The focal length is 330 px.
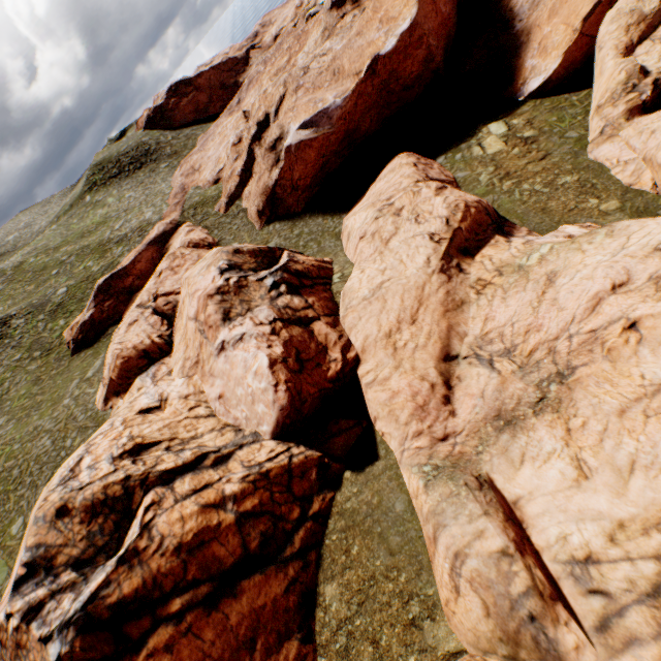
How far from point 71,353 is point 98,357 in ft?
13.5

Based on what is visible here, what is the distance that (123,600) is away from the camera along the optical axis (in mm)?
11797

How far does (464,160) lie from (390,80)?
11817 mm

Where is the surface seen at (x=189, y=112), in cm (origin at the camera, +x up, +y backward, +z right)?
(4123, -6238, -2661)

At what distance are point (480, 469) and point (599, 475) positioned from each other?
3978mm

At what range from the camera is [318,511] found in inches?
608

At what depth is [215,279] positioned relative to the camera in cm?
2188

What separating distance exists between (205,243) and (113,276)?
968 cm

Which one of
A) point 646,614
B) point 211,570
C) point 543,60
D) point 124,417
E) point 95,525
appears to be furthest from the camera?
point 543,60

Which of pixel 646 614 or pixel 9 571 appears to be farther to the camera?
pixel 9 571

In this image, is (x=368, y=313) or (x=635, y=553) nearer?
(x=635, y=553)

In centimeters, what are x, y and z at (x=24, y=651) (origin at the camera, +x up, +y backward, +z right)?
(-1130, -1164, -1079)

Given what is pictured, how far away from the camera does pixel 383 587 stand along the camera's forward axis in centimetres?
1326

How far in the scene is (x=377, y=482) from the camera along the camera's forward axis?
1570 centimetres

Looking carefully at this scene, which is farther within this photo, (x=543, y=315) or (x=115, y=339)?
(x=115, y=339)

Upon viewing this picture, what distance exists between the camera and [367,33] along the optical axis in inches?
1313

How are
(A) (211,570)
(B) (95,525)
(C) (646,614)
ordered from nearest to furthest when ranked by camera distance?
(C) (646,614), (A) (211,570), (B) (95,525)

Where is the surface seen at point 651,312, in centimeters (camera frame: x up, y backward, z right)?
(61, -1123, 1090)

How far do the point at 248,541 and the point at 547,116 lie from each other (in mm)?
36418

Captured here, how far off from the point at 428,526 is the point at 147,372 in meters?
21.3

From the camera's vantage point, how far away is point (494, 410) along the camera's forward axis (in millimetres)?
14719

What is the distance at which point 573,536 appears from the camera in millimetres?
11125

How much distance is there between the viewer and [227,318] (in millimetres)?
20422
